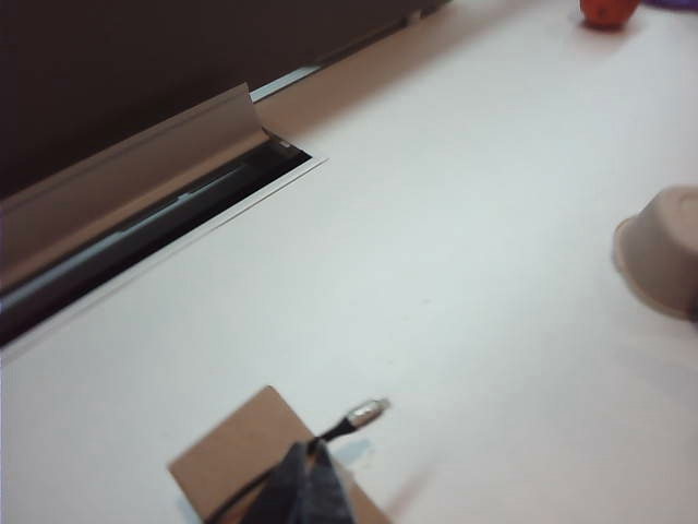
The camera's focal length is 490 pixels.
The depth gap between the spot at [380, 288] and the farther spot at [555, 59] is 22.7cm.
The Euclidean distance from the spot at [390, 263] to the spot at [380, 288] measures 2.9cm.
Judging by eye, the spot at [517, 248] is 42.1cm from the camera.
